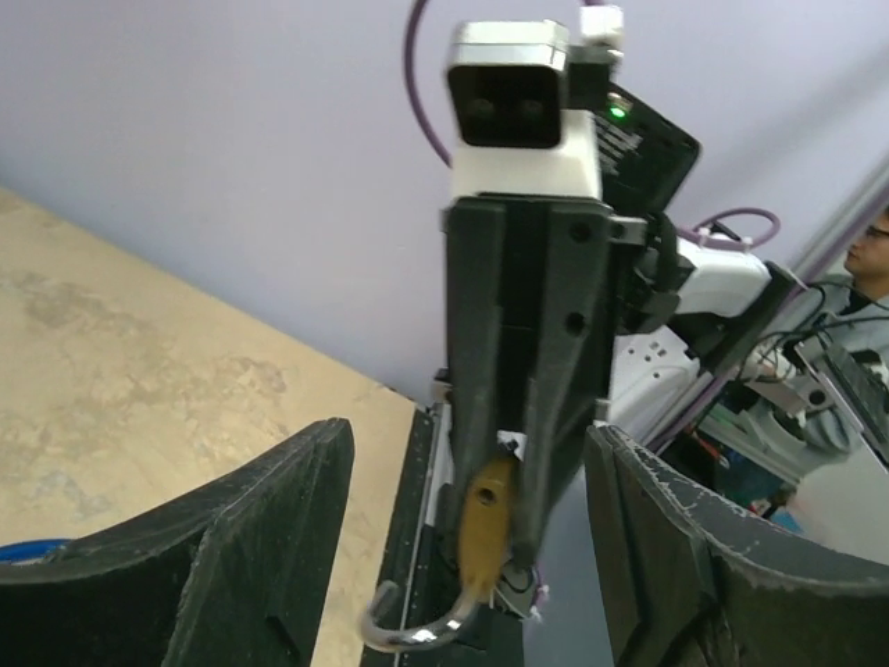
what's the side-to-side gap from the fingers to the padlock at (486, 507)
[centimeters]
0.5 cm right
